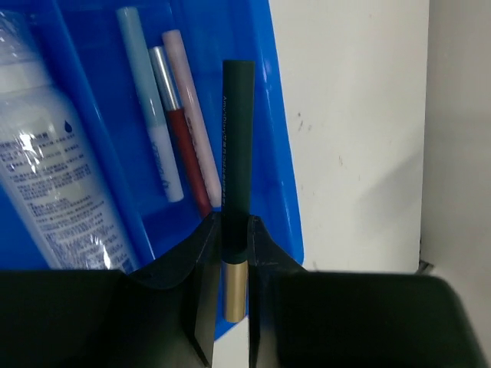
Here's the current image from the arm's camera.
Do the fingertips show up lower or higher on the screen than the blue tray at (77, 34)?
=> Lower
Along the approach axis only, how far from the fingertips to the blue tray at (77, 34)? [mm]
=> Approximately 91 mm
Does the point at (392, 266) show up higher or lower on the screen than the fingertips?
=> Lower
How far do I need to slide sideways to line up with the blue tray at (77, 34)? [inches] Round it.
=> Left: 4 in
